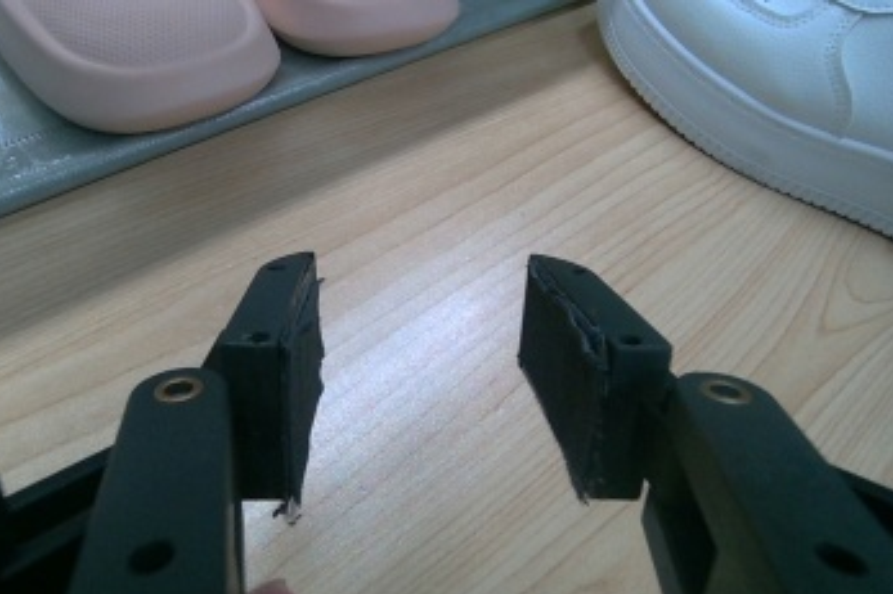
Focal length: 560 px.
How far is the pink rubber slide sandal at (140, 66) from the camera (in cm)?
19.0
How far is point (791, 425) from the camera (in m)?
0.066
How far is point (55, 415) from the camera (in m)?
0.152
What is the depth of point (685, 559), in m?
0.067
